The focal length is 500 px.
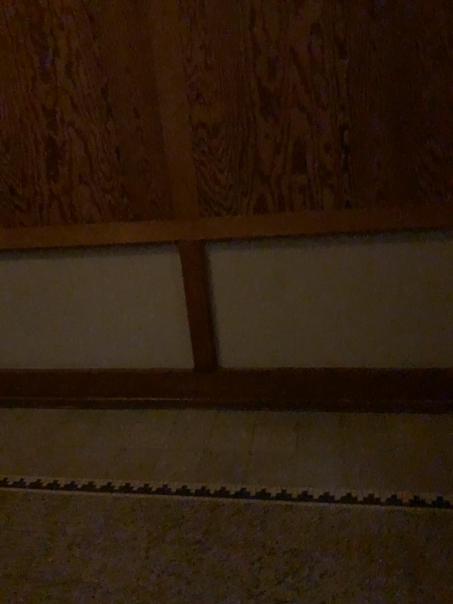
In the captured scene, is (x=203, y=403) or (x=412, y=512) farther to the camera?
(x=203, y=403)

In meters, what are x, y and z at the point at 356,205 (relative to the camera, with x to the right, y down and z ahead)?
(0.54, -0.37, 2.09)

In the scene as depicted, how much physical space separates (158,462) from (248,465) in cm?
39

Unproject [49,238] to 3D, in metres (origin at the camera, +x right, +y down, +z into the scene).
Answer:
(-0.84, -0.27, 2.40)

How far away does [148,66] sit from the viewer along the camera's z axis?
203 centimetres

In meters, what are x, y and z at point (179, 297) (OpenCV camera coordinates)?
(-0.22, 0.01, 2.41)

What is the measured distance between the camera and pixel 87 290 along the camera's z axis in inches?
97.7

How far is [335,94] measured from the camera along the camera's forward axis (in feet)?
6.39

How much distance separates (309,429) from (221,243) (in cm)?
95

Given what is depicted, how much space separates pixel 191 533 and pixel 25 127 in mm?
1809

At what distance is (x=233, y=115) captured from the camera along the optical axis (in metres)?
2.04

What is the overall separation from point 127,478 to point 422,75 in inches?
77.5

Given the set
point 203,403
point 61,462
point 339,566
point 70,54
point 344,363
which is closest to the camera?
point 339,566

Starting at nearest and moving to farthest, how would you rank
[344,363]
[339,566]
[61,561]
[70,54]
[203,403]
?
[339,566], [61,561], [70,54], [344,363], [203,403]

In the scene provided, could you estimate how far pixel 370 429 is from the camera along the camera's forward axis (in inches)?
90.0

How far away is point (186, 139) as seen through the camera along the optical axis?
83.0 inches

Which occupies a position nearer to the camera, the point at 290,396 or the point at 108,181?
the point at 108,181

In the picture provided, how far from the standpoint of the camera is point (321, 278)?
2.26m

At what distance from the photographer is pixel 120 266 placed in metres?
2.41

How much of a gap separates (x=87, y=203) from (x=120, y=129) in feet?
1.21

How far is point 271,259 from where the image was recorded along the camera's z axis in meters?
2.27

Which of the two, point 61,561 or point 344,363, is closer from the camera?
point 61,561

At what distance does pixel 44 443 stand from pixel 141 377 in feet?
1.80
